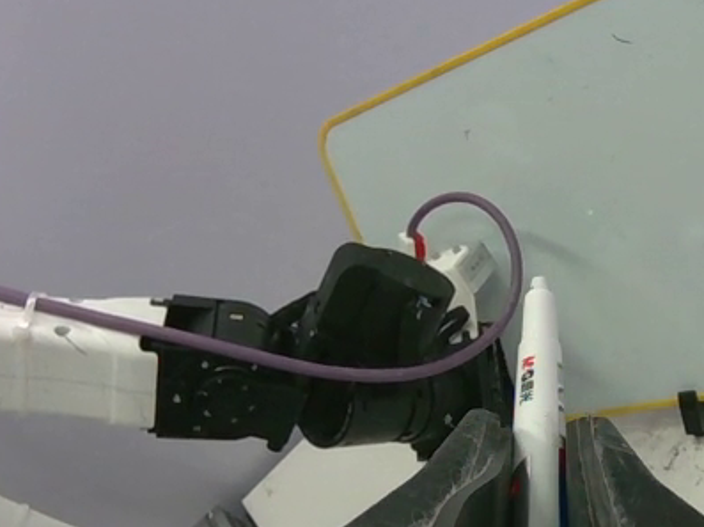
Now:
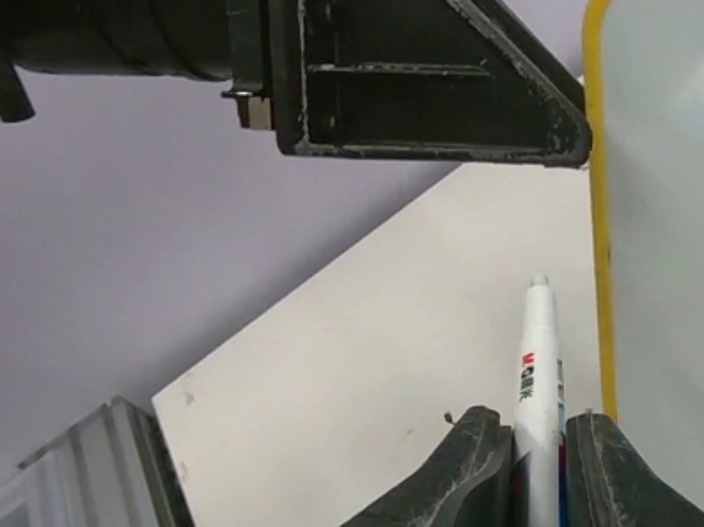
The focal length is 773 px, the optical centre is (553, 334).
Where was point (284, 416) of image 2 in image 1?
[338, 482]
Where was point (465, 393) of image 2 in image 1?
hidden
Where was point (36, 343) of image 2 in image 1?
[159, 469]
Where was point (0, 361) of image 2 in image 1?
[136, 484]
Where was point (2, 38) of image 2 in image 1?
moved
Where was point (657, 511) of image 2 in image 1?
on the gripper
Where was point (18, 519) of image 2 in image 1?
out of view
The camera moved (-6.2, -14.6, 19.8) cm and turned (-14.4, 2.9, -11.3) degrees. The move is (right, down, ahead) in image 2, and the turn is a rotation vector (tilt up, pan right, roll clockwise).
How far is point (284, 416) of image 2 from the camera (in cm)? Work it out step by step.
Match in image 1: (338, 482)
Lens distortion: small
Corrected for the turn = (338, 482) rotated by (14.4, -2.9, 11.3) degrees = (292, 239)
Disparity in y = 239 - 416 = -177 px
Pixels from centre = 239 - 334 = -95 px
Depth = (focal length * move down - pixels from centre * move ahead) / disparity = (773 * (-14.6) - (-95) * 19.8) / (-177) = (-11285.8 - (-1881)) / (-177) = -9404.8 / (-177) = 53.1 cm
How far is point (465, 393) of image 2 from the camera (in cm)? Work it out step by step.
Match in image 1: hidden, so can't triangulate
Depth ~ 49.0 cm
